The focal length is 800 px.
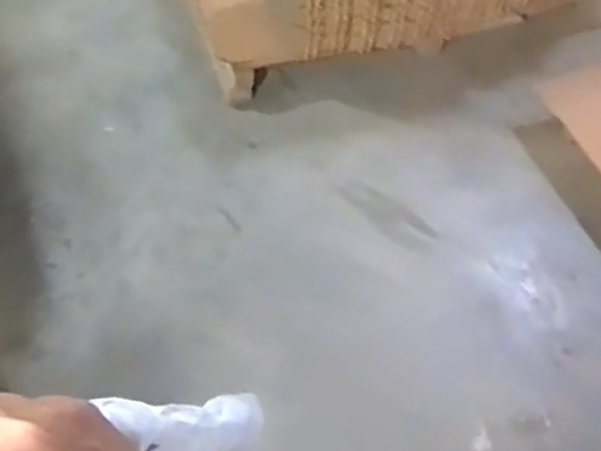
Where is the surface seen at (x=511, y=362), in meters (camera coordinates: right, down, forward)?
(0.387, 0.250, 1.583)

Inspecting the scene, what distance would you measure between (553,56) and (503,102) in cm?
26.8

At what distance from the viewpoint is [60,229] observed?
1.74 m

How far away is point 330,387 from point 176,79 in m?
0.95

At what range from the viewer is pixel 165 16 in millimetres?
2196

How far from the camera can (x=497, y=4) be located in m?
2.05

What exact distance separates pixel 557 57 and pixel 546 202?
0.58 metres

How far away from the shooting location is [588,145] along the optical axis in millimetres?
2087

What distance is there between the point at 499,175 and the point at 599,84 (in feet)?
1.36

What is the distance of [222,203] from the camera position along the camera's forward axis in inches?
78.07

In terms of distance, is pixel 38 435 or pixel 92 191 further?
pixel 92 191

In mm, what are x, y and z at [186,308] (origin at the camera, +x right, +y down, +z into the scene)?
(-255, 175, 1751)

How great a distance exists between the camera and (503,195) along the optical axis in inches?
73.24

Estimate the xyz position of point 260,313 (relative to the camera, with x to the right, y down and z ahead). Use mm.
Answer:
(-93, 182, 1738)

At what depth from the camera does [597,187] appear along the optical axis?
1.82 meters

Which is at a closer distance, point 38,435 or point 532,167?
point 38,435

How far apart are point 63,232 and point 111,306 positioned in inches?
7.62

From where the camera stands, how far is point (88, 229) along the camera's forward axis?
174.6cm

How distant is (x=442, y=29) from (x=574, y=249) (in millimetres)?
684

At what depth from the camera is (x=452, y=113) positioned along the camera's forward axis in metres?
2.07
